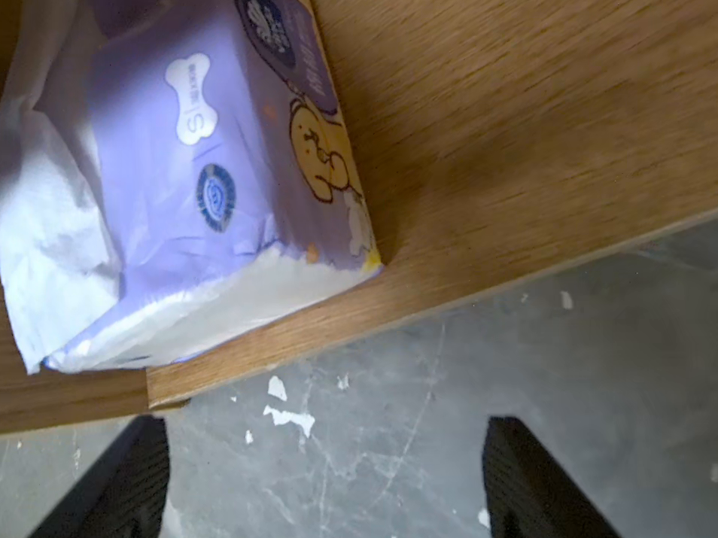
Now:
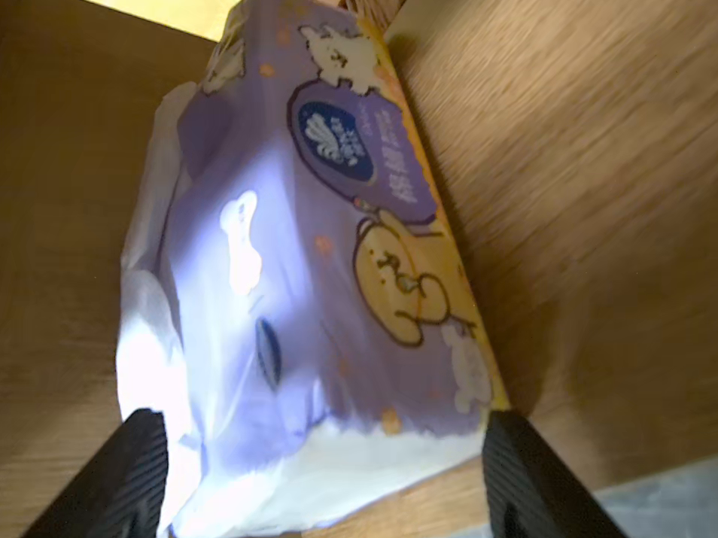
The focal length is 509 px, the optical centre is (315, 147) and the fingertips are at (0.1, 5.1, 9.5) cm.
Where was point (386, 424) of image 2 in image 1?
[309, 255]
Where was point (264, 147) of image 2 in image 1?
[214, 17]
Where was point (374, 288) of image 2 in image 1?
[303, 155]
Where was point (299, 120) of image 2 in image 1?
[242, 1]
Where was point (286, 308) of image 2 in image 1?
[241, 158]
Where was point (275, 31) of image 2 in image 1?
out of view
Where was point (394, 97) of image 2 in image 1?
[305, 3]
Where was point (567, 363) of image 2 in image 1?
[423, 226]
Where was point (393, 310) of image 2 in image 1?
[315, 174]
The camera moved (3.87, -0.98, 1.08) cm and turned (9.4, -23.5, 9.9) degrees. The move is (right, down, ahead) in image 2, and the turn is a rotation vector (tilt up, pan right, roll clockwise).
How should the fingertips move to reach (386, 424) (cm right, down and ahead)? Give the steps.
Same point in image 1: (309, 255)
Lens distortion: small
Corrected for the turn = (309, 255) rotated by (-9.4, 23.5, -9.9) degrees = (565, 342)
Parallax in x = 565 - 386 = 179 px
Pixels from centre = 565 - 315 = 250 px
Depth = (focal length · move right - pixels from centre · move ahead) / parallax = (509 · 3.87 - 250 · 1.08) / 179 = (1969.83 - 270) / 179 = 1699.83 / 179 = 9.5 cm
Right of the camera ≈ 1.3 cm
Down from the camera ≈ 4.8 cm
From the fingertips = (right, down, depth) - fingertips = (1.3, 4.8, 9.5) - (0.1, 5.1, 9.5) = (1.2, -0.3, 0.0) cm
Between the fingers? yes
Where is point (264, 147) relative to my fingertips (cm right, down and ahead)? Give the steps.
Same point in image 1: (214, 17)
Lens distortion: small
Corrected for the turn = (214, 17) rotated by (-9.4, 23.5, -9.9) degrees = (412, 105)
Parallax in x = 412 - 264 = 148 px
Pixels from centre = 412 - 315 = 97 px
Depth = (focal length · move right - pixels from centre · move ahead) / parallax = (509 · 3.87 - 97 · 1.08) / 148 = (1969.83 - 104.76) / 148 = 1865.07 / 148 = 12.6 cm
Right of the camera = (x - centre x) · depth / focal length = (264 - 315) · 12.6 / 509 = -1.3 cm
Down from the camera = (y - centre y) · depth / focal length = (147 - 147) · 12.6 / 509 = 0.0 cm
From the fingertips = (right, down, depth) - fingertips = (-1.3, 0.0, 12.6) - (0.1, 5.1, 9.5) = (-1.4, -5.1, 3.1) cm
Between the fingers? no
